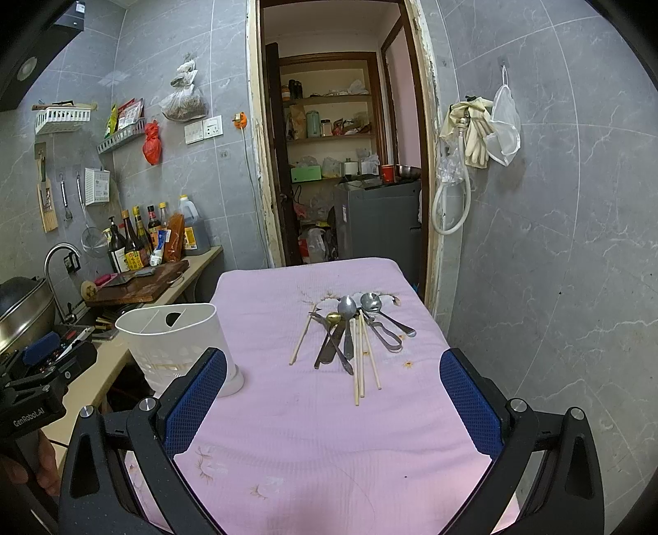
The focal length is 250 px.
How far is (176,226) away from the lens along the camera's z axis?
0.85 metres

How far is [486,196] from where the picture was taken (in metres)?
0.78

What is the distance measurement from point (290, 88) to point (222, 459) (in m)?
2.42

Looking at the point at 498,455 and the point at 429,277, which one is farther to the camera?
the point at 429,277

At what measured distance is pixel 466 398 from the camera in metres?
0.08

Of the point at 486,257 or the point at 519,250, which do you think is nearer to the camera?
the point at 519,250

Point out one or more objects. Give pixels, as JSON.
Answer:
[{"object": "tiled wall", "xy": [555, 247]}]

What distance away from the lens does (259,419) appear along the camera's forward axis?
0.933 ft

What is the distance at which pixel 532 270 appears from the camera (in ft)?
1.94

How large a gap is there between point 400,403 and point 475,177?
900 mm

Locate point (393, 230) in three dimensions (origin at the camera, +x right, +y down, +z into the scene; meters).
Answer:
(0.364, -0.275, 1.416)

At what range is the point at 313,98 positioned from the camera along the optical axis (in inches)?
71.61

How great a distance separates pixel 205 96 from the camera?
0.73 m

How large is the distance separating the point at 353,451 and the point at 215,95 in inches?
45.81

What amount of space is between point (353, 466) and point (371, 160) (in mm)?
2154

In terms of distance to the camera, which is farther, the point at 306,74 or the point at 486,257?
the point at 306,74

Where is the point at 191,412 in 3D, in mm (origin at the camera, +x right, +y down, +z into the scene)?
(-50, 48, 72)

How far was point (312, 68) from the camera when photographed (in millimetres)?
1704
